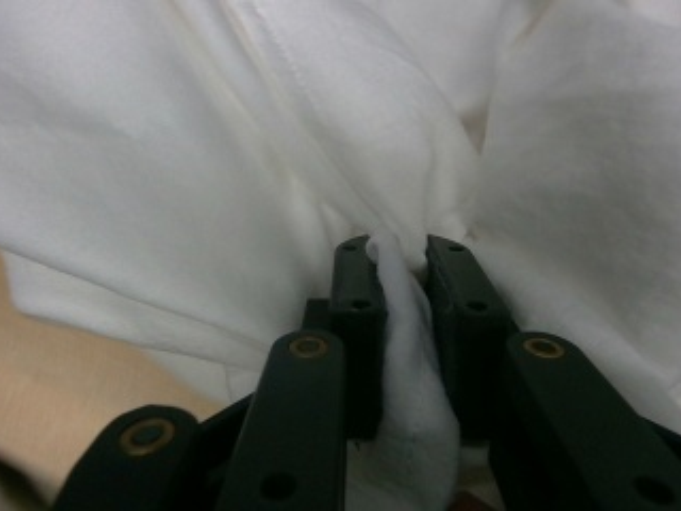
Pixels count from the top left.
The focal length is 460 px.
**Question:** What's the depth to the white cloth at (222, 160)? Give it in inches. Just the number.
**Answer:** 4.9

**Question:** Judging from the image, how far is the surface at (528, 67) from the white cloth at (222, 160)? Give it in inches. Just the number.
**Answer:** 4.0

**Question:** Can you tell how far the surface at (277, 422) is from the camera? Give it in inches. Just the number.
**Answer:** 2.3

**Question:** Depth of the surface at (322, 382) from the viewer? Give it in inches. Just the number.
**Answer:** 2.5

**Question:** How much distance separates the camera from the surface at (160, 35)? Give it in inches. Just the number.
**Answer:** 4.8

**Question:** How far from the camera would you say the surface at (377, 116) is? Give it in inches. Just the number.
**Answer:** 4.9

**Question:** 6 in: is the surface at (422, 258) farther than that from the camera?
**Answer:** Nope

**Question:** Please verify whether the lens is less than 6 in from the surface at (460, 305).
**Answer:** Yep

